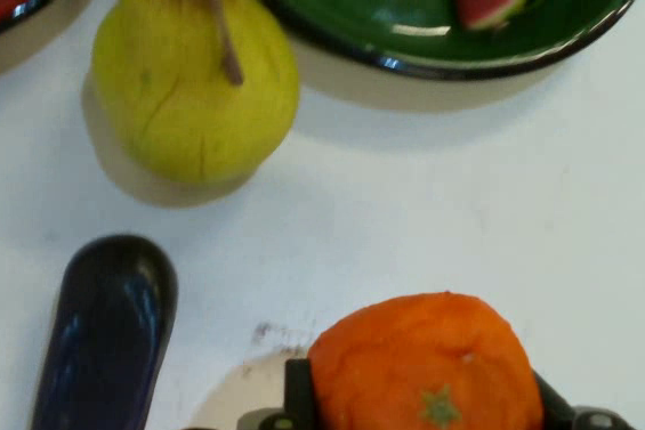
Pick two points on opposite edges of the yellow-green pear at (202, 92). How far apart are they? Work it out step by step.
Real span ≈ 7.2 cm
Edge pixels: (95, 92), (298, 92)
Span in the image = 298 - 95 = 203 px
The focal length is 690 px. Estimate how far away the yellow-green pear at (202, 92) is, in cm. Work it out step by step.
Distance = focal length × real span / span in the image = 690 × 7.2 / 203 = 24.5 cm
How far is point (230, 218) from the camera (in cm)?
28.6
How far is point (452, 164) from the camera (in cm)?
30.6
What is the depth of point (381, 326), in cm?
16.4
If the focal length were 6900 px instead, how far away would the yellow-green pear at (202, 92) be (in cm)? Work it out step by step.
Distance = focal length × real span / span in the image = 6900 × 7.2 / 203 = 244.7 cm
